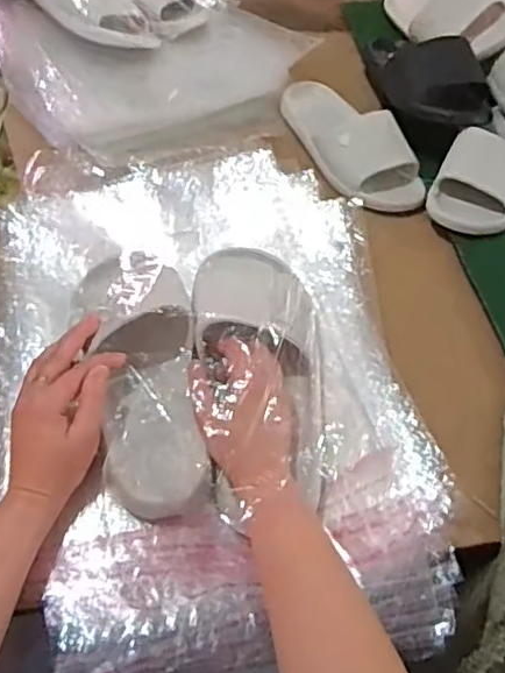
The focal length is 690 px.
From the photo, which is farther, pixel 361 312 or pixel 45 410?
pixel 361 312

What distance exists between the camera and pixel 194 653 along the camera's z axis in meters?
0.51

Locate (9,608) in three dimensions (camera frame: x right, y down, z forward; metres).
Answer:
(-0.174, 0.194, 0.491)

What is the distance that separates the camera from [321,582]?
472 mm

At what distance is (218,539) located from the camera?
22.26 inches

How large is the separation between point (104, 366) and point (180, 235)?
214 mm

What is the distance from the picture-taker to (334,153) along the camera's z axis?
83.5 cm

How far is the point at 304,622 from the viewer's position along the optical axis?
1.530 feet

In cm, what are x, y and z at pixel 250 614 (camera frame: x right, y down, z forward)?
(-0.2, 21.2, 53.3)

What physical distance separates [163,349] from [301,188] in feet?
0.86

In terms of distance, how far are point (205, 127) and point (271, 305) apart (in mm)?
347

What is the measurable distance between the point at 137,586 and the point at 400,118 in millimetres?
632

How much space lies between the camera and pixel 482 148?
0.82 metres

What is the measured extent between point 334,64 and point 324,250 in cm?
45.4

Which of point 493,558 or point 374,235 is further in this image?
point 374,235

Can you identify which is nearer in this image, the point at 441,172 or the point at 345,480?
the point at 345,480

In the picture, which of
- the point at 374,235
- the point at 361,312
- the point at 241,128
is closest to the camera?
the point at 361,312

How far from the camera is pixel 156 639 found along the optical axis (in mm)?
513

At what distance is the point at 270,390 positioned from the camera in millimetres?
560

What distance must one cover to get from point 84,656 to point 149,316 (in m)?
0.27

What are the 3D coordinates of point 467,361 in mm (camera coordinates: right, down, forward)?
(215, 25, 696)

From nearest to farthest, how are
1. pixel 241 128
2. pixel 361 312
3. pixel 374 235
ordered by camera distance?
pixel 361 312
pixel 374 235
pixel 241 128

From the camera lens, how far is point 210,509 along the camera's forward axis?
0.57 m
